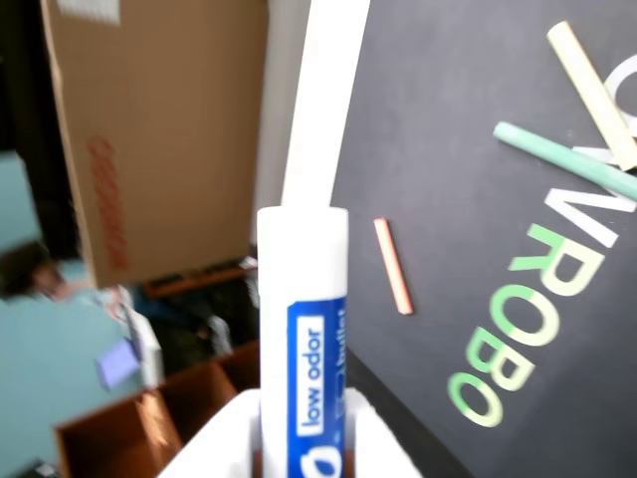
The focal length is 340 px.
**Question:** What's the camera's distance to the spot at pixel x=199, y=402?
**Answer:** 1846 mm

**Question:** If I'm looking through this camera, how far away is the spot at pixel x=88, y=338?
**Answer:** 2361 mm

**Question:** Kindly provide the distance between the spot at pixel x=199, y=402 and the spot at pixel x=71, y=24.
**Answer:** 1898 mm

